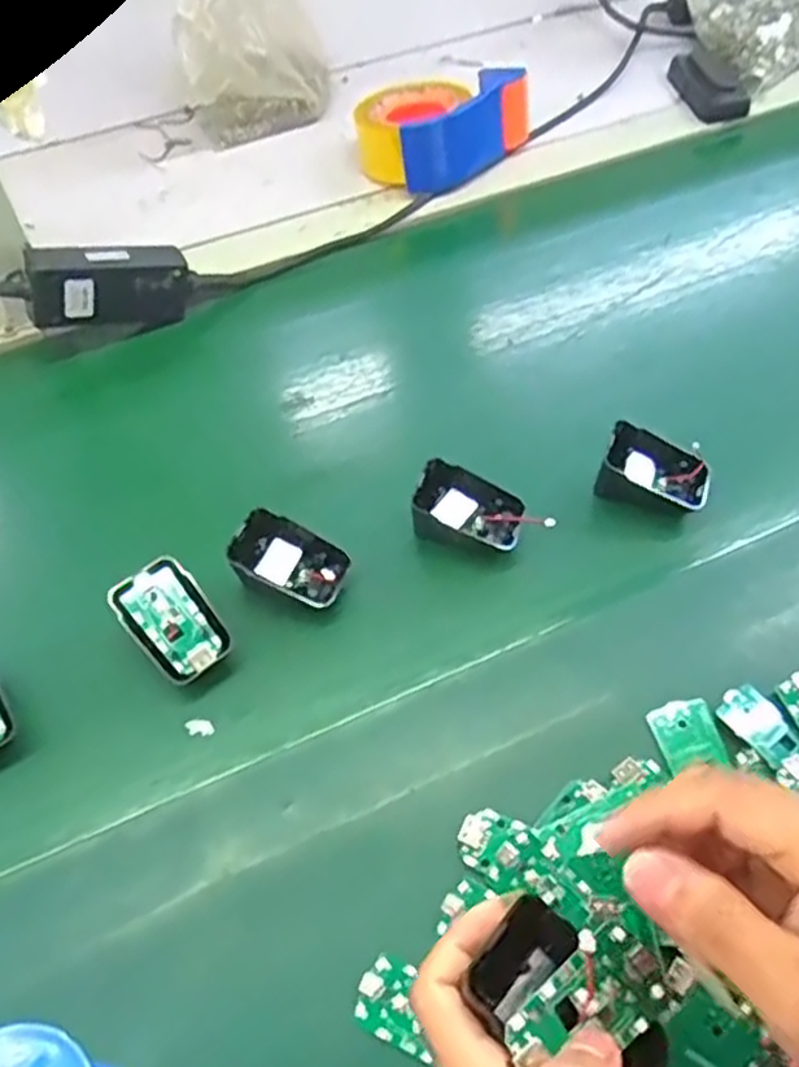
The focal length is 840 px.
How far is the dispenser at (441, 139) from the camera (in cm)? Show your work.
Opposite edges: (359, 151), (528, 117)
True span ≈ 15.6 cm
Span in pixels = √((528 − 359)² + (151 − 117)²) = 172 px
Depth = focal length × true span ÷ span in pixels = 840 × 15.6 ÷ 172 = 76.2 cm
